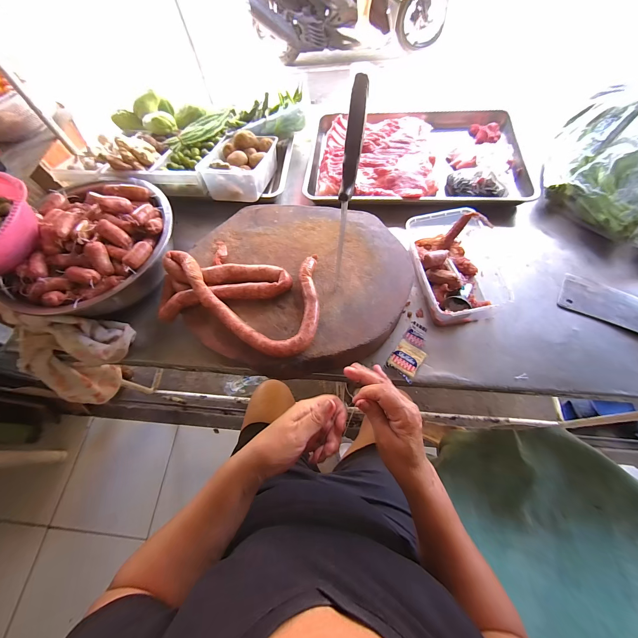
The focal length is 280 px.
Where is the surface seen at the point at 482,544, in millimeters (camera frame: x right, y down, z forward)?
(324, 448, 553)

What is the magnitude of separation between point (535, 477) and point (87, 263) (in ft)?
3.424

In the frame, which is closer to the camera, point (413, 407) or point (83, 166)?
point (413, 407)

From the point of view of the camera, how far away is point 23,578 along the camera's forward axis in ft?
3.323

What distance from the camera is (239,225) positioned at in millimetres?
637

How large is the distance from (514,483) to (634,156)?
2.422 feet

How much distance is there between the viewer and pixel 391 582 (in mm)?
256

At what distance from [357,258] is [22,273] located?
659 millimetres

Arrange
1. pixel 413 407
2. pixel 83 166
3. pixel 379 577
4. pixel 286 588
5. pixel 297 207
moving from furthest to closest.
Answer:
pixel 83 166 > pixel 297 207 > pixel 413 407 > pixel 379 577 > pixel 286 588

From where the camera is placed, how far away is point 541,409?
1114mm

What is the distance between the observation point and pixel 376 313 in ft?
1.721

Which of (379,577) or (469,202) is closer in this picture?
(379,577)

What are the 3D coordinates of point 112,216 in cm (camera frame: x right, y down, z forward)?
(-44.9, -22.4, 60.7)

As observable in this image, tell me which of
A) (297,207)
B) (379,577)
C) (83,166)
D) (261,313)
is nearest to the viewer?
(379,577)

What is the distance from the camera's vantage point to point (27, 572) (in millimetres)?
1017

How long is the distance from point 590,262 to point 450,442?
51.0cm

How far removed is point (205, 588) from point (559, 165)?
103.6 cm

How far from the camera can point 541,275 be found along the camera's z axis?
61.7cm

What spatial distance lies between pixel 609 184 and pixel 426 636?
881mm

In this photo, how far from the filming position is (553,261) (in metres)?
0.628

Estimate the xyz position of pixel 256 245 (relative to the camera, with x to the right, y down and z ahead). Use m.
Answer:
(-0.138, -0.160, 0.610)

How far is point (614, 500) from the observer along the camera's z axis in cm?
55.2

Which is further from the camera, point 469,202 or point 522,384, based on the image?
point 469,202
